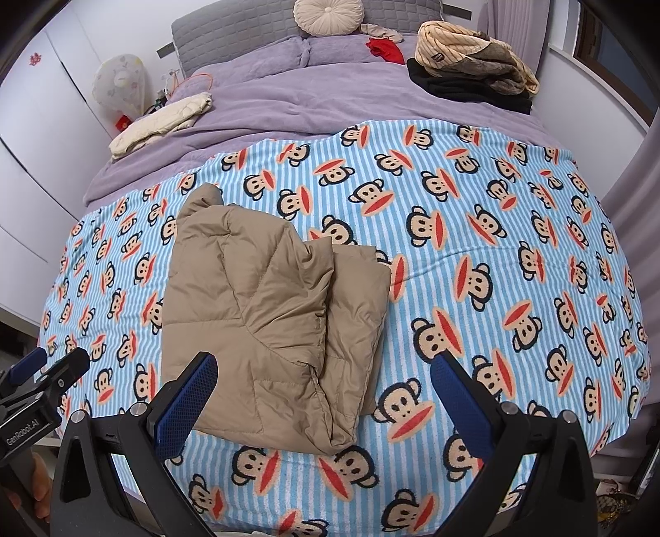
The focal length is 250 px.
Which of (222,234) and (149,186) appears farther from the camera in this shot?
(149,186)

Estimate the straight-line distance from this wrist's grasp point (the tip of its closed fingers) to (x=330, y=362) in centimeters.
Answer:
14.4

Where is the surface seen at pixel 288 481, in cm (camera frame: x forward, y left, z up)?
(24.9, 4.5, -25.6)

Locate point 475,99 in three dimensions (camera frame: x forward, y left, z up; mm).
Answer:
(538, -482, 578)

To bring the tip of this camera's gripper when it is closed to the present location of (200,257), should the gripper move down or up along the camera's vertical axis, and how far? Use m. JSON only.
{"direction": "up", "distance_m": 0.068}

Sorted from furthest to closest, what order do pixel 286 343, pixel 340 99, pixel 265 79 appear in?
pixel 265 79 > pixel 340 99 > pixel 286 343

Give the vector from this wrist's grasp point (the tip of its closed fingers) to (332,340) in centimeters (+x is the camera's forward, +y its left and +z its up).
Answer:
(14.2, -0.9, -2.7)

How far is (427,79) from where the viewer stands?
53.8 centimetres

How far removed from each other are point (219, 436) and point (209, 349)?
0.098m

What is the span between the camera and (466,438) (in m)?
0.072

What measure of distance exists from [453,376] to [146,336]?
0.507 meters

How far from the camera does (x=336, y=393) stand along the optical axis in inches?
9.82

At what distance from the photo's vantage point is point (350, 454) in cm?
27.2

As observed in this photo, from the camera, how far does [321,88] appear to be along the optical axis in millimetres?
636

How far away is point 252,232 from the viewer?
0.289 metres

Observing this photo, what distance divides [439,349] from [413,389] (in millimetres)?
68

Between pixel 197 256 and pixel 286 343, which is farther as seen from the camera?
pixel 197 256

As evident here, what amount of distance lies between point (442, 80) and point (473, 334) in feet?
2.421

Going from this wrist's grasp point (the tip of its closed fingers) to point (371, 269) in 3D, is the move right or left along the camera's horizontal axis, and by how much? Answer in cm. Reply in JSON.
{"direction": "right", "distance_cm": 5.6}

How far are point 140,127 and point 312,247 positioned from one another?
0.967 m

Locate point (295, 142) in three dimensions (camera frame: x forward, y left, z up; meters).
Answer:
(0.534, 0.066, 0.331)

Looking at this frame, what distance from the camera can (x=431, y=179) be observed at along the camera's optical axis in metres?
0.435

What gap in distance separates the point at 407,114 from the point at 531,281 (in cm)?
50.0

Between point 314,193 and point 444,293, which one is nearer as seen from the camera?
point 444,293

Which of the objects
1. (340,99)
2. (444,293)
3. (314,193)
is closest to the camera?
(444,293)

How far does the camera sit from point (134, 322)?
0.405 metres

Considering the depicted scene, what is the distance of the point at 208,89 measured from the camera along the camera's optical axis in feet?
2.921
